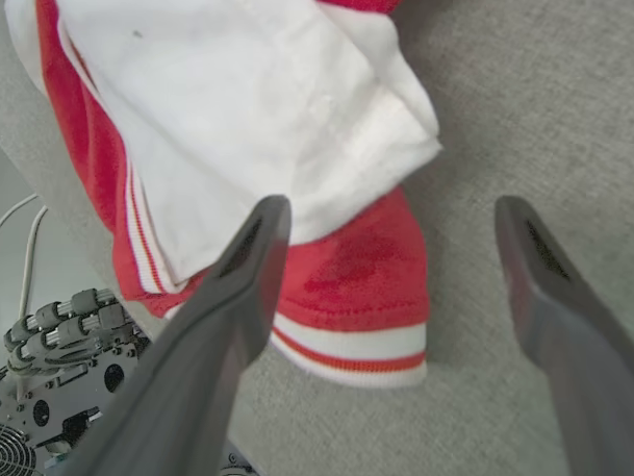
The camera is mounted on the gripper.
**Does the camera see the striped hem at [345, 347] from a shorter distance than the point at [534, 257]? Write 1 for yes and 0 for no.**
0

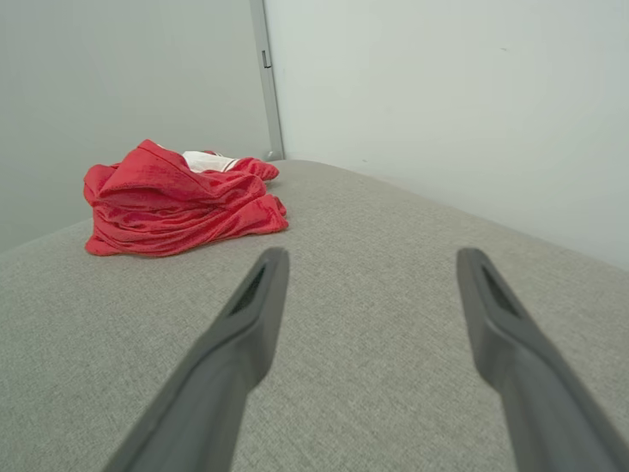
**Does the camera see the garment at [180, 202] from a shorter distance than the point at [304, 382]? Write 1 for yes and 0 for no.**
0

